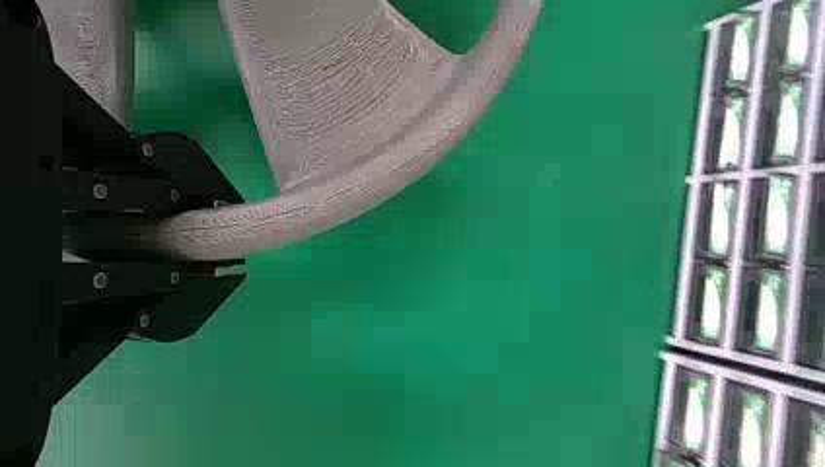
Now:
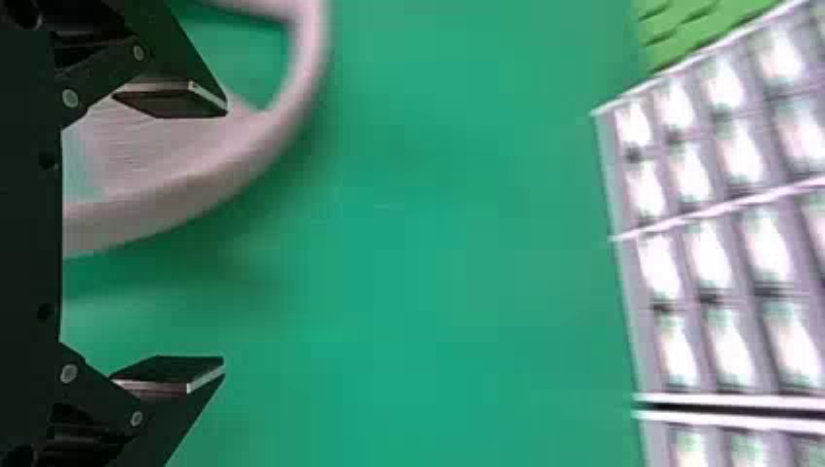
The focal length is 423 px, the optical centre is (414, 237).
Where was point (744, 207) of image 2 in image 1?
out of view
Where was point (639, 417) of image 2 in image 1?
[665, 358]
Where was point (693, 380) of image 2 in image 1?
[727, 336]
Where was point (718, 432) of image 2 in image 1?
[736, 387]
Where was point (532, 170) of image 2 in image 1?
[607, 98]
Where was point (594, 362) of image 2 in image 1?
[629, 303]
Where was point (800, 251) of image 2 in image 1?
out of view
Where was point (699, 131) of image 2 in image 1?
out of view
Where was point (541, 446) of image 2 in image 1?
[559, 370]
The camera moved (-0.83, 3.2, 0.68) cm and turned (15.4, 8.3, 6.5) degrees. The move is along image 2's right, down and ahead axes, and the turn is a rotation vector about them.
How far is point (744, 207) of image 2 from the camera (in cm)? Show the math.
Same point in image 1: out of view, so can't triangulate
Estimated depth ≈ 35.4 cm
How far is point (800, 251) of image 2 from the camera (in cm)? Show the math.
Same point in image 1: out of view, so can't triangulate
Estimated depth ≈ 31.7 cm
